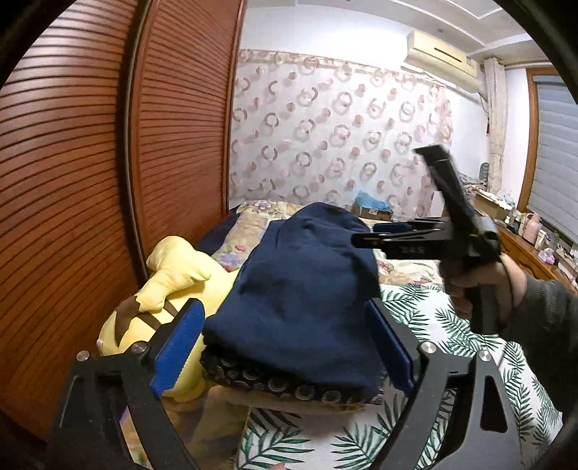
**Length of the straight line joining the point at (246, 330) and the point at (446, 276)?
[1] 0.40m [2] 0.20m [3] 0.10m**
2

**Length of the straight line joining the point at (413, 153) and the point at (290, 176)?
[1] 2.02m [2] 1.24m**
2

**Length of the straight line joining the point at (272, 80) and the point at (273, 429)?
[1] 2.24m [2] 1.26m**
1

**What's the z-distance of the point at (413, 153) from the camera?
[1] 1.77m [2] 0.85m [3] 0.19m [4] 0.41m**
1

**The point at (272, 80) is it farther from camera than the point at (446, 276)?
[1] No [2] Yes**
2

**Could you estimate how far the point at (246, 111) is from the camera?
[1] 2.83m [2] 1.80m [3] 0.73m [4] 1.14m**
2

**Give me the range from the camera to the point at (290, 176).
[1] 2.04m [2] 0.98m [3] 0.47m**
1

